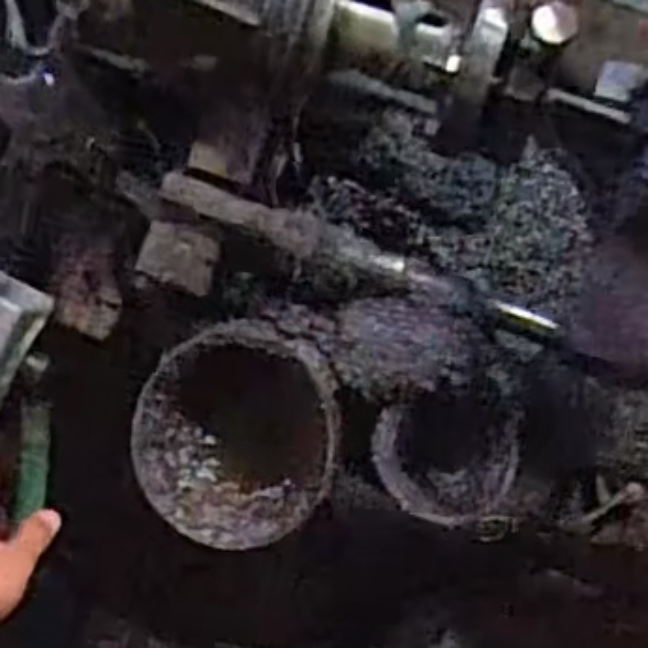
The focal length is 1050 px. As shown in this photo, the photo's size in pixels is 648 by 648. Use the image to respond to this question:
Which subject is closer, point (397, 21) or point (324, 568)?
point (397, 21)

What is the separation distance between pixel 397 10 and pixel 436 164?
0.171 meters

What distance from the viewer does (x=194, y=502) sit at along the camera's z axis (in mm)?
609

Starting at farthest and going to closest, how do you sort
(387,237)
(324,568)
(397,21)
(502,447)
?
(324,568) → (387,237) → (502,447) → (397,21)

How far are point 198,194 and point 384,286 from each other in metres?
0.112

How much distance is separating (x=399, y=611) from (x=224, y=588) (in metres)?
0.213

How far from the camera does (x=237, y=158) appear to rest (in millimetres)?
570

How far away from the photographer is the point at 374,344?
576mm

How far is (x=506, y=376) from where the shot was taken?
0.595m

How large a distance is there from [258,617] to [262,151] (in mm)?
792

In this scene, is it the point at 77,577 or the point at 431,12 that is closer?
the point at 431,12

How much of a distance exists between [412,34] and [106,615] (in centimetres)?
94.0

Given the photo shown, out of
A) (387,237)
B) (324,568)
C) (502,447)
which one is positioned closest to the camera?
(502,447)

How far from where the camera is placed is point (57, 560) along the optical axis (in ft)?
4.118

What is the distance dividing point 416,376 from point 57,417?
0.780m

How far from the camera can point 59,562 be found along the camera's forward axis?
1260 mm

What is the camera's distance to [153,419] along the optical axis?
0.602 meters

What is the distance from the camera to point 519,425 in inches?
23.94

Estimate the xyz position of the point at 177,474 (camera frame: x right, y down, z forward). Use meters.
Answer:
(-0.086, 0.089, 0.615)

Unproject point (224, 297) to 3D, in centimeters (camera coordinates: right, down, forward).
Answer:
(-5.9, -1.5, 62.9)

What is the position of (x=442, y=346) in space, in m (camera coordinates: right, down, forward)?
(0.063, 0.012, 0.565)

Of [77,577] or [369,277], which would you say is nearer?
[369,277]

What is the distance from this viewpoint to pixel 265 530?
60.5 cm
